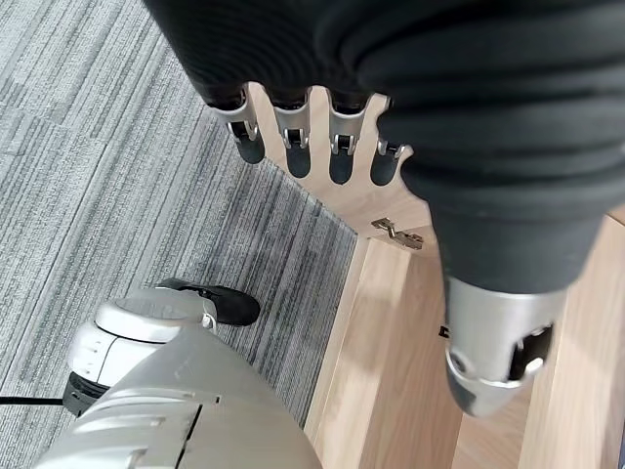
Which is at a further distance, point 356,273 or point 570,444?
point 356,273

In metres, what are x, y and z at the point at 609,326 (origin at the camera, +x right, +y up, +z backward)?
(0.290, -0.075, -0.303)

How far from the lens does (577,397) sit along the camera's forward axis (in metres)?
0.281

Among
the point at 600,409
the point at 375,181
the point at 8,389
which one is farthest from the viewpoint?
the point at 8,389

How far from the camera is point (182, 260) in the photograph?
578 mm

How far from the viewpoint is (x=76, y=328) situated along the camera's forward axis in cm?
51.5

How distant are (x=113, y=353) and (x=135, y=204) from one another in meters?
0.388

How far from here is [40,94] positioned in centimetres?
51.4

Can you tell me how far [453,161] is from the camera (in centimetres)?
5.5

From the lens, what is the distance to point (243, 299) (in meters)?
0.597

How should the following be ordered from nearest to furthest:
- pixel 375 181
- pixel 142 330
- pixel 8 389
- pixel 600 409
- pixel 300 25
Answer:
pixel 300 25, pixel 375 181, pixel 142 330, pixel 600 409, pixel 8 389

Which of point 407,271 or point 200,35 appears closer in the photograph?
point 200,35

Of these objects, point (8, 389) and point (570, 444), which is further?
point (8, 389)

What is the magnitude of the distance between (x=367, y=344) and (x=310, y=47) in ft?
2.026

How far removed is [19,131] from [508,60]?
0.715 m

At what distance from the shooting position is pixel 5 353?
1.581 ft

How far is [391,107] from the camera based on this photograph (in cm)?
6.2

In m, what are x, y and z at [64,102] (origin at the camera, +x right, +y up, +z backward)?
(-0.436, 0.256, -0.526)

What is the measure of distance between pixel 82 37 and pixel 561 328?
2.703 feet

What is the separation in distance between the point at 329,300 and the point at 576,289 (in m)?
0.453

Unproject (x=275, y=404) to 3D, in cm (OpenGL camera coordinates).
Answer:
(-2.7, -9.7, -19.3)

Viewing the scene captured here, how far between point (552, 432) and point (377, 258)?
412 millimetres

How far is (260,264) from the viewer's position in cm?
62.9
